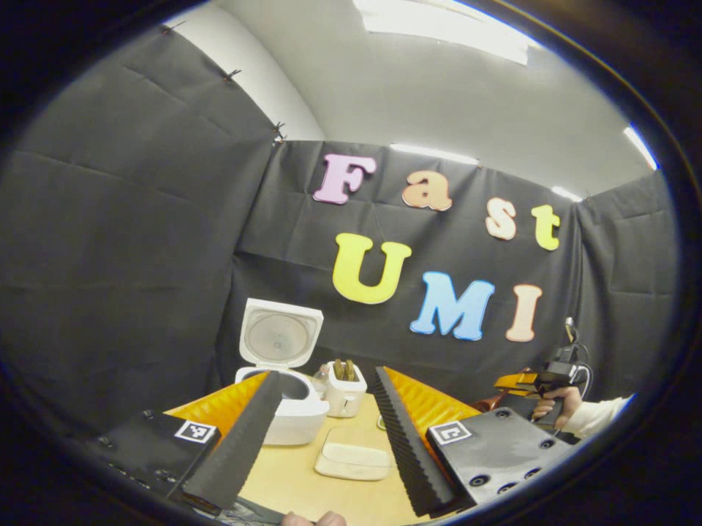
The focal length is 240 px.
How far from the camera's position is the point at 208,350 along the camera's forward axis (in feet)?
3.355

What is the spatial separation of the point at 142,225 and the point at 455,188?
1.426 m

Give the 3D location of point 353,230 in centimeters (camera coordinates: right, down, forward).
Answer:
(1.4, -18.4, 115.3)

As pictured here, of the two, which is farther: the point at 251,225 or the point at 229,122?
the point at 251,225

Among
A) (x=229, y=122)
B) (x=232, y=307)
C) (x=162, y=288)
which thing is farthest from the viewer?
(x=232, y=307)

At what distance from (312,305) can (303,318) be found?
373mm

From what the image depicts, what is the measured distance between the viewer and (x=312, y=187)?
123.5 cm

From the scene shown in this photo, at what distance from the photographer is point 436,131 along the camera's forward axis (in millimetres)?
2382

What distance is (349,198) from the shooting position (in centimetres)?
119.3

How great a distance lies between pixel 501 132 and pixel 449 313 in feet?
8.148

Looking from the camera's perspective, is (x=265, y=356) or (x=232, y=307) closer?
(x=265, y=356)

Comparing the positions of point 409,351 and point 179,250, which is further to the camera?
point 409,351

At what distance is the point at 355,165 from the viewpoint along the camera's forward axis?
122.6 centimetres

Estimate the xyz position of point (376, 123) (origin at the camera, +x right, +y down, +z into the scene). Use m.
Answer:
(0.390, -2.095, 2.565)

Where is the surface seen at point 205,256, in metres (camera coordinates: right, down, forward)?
(-0.690, -0.041, 0.955)

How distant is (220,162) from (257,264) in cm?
63.4

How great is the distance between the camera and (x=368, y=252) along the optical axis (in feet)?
3.688

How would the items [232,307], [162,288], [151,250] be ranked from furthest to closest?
[232,307] → [162,288] → [151,250]

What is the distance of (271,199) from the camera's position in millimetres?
1239

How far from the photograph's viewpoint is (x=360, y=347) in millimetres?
1062

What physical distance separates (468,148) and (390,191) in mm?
2252

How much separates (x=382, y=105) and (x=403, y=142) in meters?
0.764

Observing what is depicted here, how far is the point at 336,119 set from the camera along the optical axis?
2.665 m
